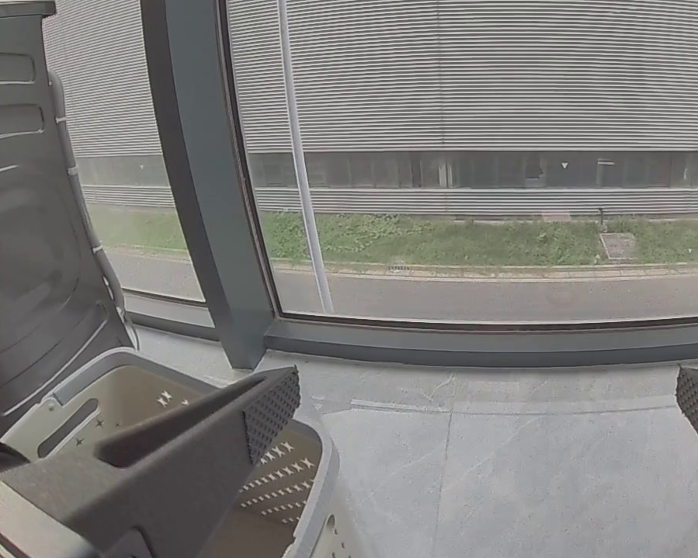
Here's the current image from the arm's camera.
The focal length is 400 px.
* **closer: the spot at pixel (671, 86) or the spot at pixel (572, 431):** the spot at pixel (671, 86)
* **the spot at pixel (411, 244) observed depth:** 85.7 cm
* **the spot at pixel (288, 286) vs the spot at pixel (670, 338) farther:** the spot at pixel (288, 286)
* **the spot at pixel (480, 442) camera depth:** 73.0 cm
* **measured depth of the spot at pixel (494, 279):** 84.3 cm
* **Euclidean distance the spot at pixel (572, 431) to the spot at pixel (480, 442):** 17.4 cm
